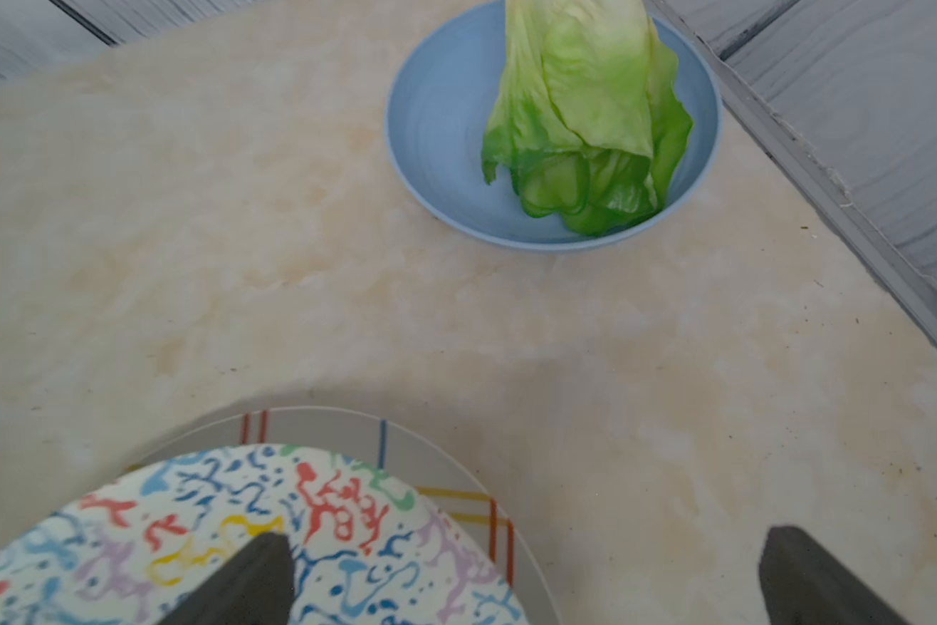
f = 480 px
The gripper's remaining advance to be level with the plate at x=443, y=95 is twenty-four centimetres.
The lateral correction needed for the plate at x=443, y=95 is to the left.
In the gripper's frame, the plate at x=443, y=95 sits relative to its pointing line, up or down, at four centimetres up.
